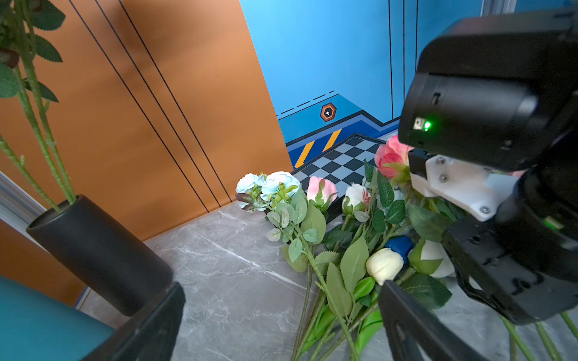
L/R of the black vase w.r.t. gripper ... left
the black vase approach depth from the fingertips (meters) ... 0.161
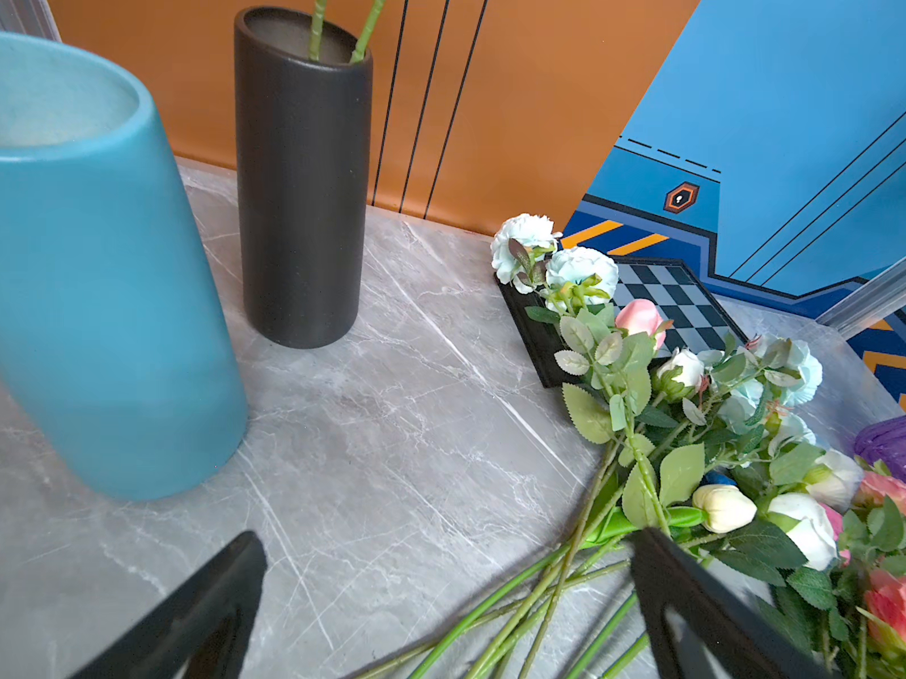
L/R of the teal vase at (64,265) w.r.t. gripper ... left
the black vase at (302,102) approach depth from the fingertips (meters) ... 0.166
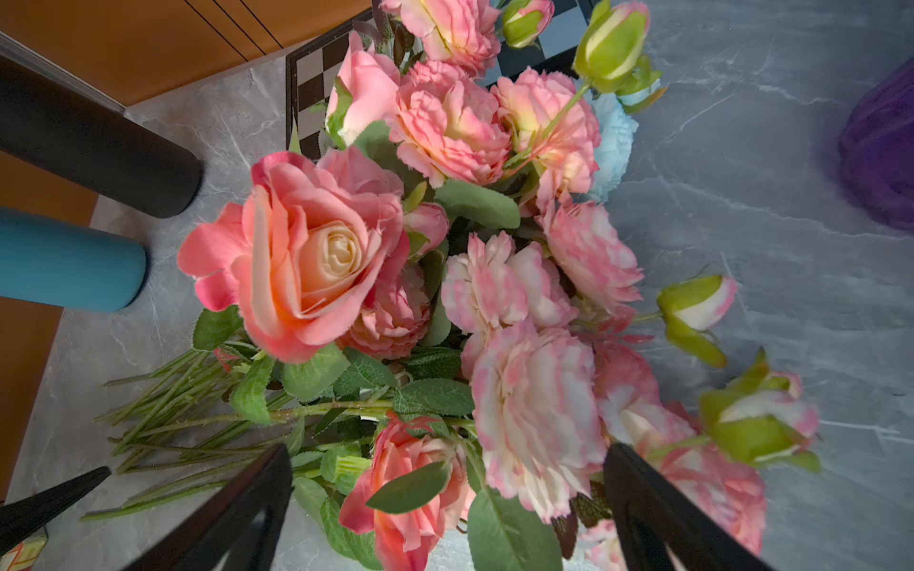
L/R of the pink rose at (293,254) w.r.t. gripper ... left
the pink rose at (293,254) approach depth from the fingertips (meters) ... 0.038
